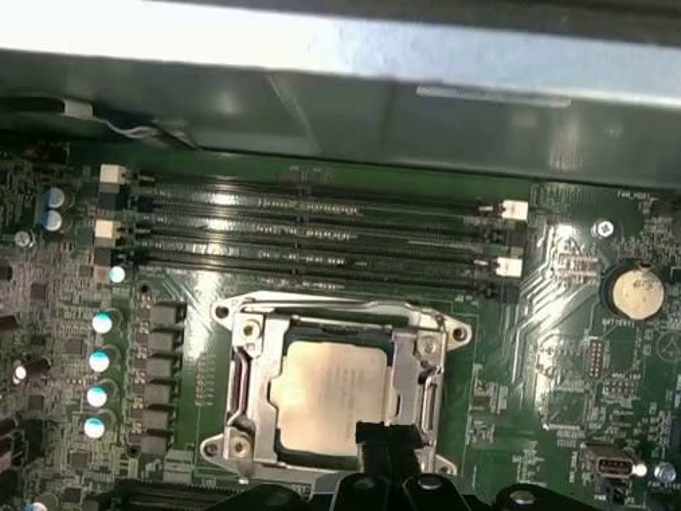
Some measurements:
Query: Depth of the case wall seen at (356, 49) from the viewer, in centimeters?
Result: The case wall seen at (356, 49) sits about 6.0 cm away.
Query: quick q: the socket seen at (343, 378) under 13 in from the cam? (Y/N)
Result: Y
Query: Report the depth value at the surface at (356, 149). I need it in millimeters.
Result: Looks like 185 mm.
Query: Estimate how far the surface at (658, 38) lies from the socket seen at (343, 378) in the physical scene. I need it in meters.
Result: About 0.169 m, straight-line.
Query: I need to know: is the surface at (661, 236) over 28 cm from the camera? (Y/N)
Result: N
